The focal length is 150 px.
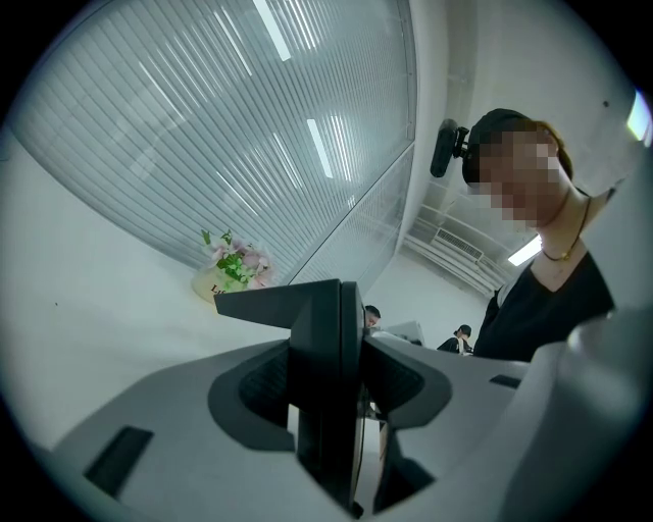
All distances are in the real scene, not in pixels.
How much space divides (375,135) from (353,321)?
957 millimetres

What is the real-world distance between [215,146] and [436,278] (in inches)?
138.41

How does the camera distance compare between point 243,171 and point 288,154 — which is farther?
point 288,154

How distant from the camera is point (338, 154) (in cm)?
57.2

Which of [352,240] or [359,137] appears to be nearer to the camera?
[359,137]

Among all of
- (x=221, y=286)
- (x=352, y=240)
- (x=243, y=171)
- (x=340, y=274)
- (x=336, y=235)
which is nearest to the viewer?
(x=221, y=286)

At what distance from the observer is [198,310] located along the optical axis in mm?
242

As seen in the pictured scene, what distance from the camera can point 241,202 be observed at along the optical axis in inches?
15.90

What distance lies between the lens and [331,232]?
800 millimetres

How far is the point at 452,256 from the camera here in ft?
7.48

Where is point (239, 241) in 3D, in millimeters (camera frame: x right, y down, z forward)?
(-202, -47, 328)

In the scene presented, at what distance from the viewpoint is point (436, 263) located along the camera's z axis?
282.1cm

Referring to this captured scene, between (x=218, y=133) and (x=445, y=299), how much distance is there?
355.6 cm

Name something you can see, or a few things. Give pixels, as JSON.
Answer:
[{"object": "telephone", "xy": [318, 311]}]

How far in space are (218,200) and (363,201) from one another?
754 millimetres

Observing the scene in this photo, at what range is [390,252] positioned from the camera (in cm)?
244.0

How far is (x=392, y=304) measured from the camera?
8.607ft

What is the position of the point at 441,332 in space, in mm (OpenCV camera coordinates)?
(2090, 1310, 2274)
